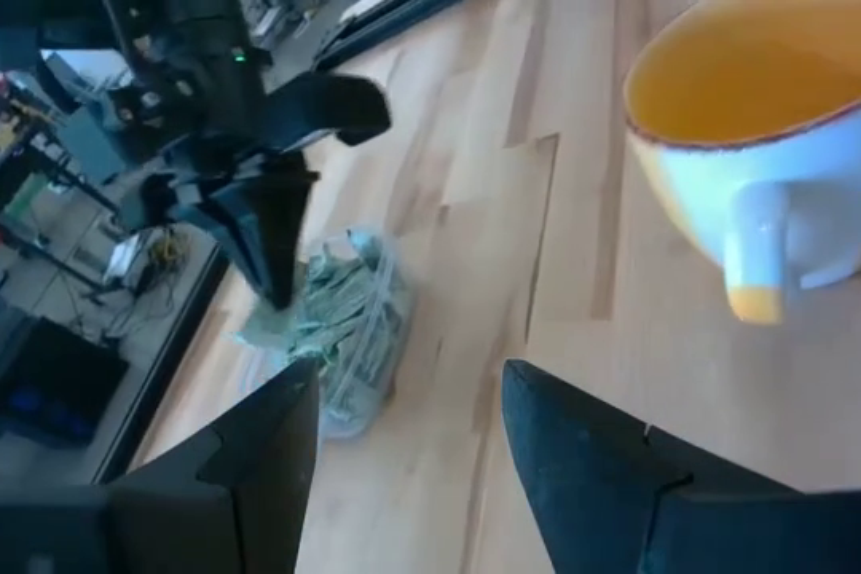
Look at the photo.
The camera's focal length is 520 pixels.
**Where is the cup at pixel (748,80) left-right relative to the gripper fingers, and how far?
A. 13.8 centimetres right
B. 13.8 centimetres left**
A. 13.8 centimetres right

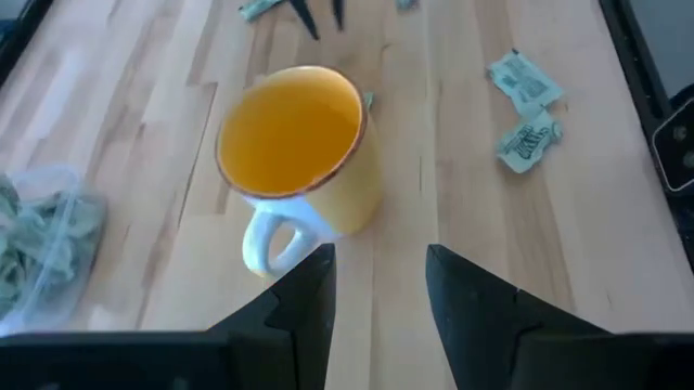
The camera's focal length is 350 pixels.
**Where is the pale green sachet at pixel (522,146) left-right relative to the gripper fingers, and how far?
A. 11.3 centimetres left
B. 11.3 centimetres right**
B. 11.3 centimetres right

